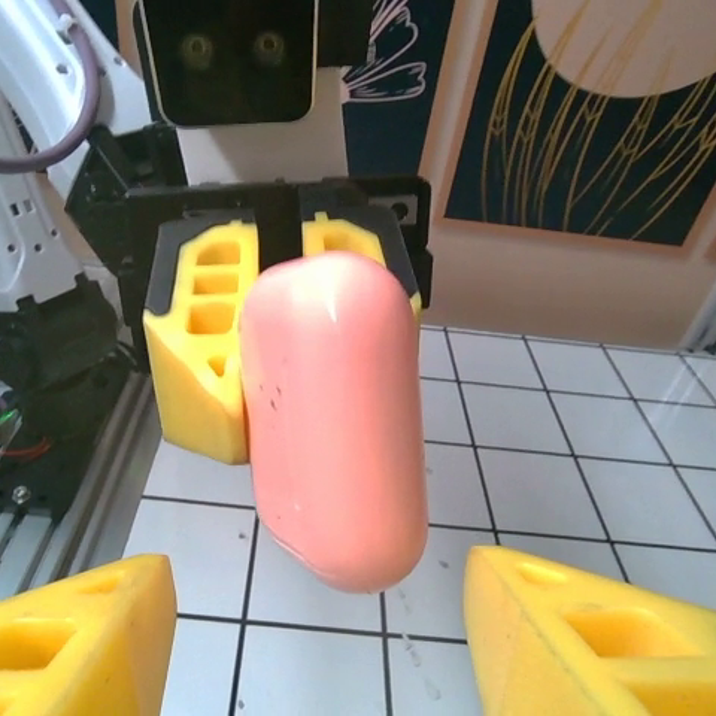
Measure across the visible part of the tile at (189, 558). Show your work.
True size ≈ 9.6 cm
Edge pixels: (124, 551), (249, 565)
Apparent size = sqrt((249 - 124)^2 + (565 - 551)^2) = 126 px
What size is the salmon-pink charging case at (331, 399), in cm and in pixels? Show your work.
True size ≈ 5.5 cm
Edge pixels: (324, 254), (341, 589)
Apparent size = sqrt((341 - 324)^2 + (589 - 254)^2) = 335 px
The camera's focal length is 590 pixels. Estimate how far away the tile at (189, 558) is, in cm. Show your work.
Depth = focal length * true size / apparent size = 590 * 9.6 / 126 = 45.0 cm
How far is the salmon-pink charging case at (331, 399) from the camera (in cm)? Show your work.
Depth = focal length * true size / apparent size = 590 * 5.5 / 335 = 9.7 cm
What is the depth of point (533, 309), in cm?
79.9
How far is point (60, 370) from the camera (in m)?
0.463
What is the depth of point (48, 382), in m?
0.463
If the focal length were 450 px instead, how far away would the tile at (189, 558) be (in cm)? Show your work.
Depth = focal length * true size / apparent size = 450 * 9.6 / 126 = 34.3 cm
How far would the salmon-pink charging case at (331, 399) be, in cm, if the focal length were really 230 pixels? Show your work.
Depth = focal length * true size / apparent size = 230 * 5.5 / 335 = 3.8 cm
